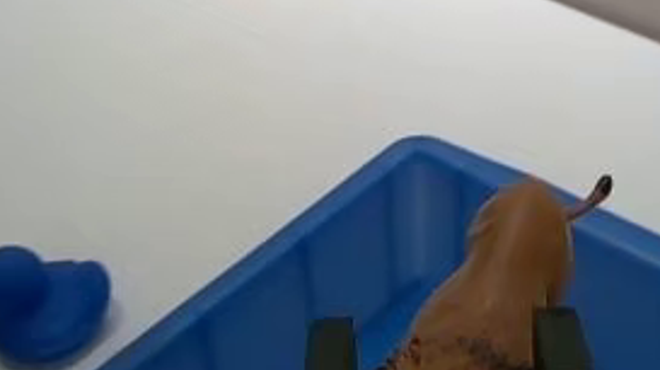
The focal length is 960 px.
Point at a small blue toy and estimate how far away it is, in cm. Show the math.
Location: (42, 310)
Edge pixels: (21, 363), (42, 261)
Apparent size = √((42 - 21)² + (363 - 261)²) = 104 px
Physical size ≈ 4.1 cm
Distance = focal length · physical size / apparent size = 960 · 4.1 / 104 = 37.8 cm
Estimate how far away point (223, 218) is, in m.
0.450
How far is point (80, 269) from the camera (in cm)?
38.6
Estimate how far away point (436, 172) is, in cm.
37.1
